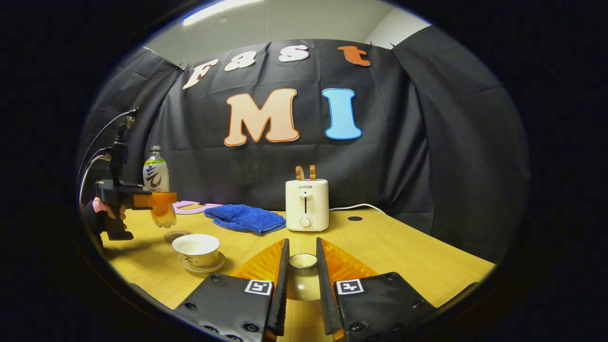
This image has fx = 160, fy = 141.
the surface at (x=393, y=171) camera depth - 62.9cm
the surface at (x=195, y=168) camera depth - 75.5cm
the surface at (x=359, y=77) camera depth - 63.8cm
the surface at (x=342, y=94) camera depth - 65.0cm
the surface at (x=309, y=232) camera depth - 43.9cm
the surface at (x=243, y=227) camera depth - 42.7cm
